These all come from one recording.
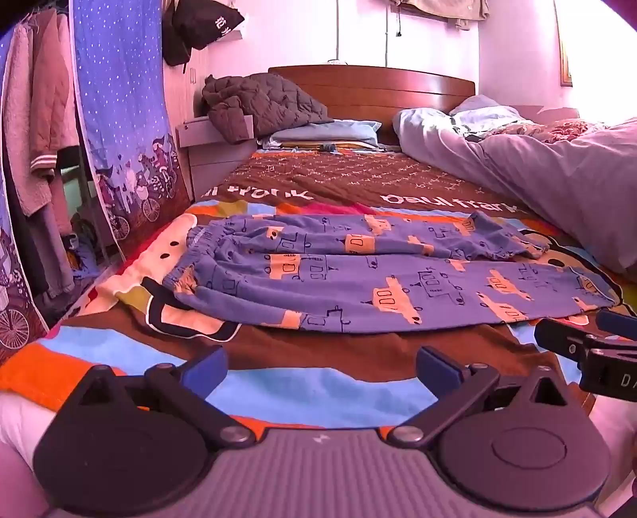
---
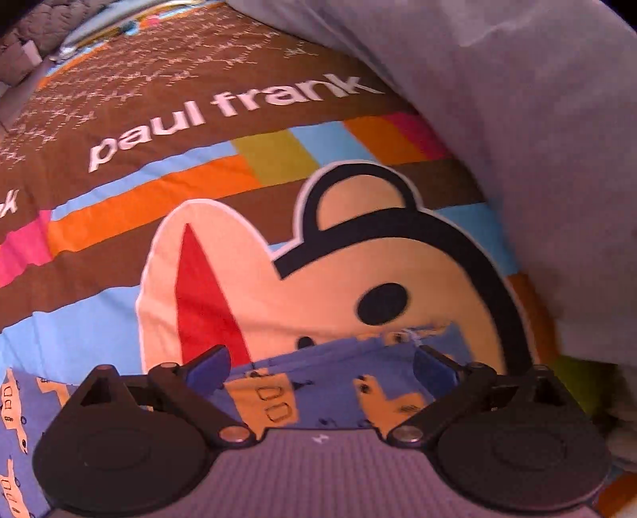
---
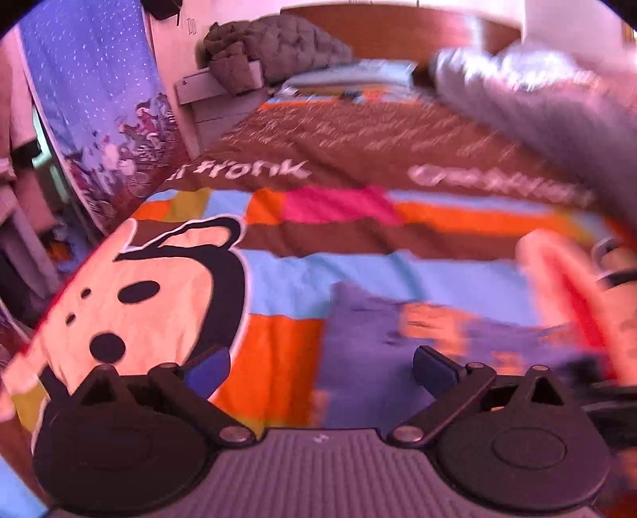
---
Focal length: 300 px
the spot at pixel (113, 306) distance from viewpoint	24.1 centimeters
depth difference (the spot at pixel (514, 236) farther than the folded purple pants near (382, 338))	13.2 centimeters
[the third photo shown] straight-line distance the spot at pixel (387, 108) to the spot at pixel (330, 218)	76.3 centimeters
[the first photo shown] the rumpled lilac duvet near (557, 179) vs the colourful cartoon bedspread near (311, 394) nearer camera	the colourful cartoon bedspread
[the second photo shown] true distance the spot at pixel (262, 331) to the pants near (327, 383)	6.1 centimeters
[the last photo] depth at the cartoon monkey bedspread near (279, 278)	28.4 centimeters
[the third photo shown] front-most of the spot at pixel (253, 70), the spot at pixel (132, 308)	the spot at pixel (132, 308)
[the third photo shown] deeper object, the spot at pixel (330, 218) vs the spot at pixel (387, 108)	the spot at pixel (387, 108)
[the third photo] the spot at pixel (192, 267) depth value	29.1 centimeters
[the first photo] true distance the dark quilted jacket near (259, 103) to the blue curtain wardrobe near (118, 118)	78.2 centimeters
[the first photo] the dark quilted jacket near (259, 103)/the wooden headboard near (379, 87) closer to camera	the dark quilted jacket
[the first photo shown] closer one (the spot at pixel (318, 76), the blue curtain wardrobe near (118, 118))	the blue curtain wardrobe near (118, 118)
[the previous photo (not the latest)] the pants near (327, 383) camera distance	20.2 centimeters
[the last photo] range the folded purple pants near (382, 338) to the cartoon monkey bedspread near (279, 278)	13.0 centimeters
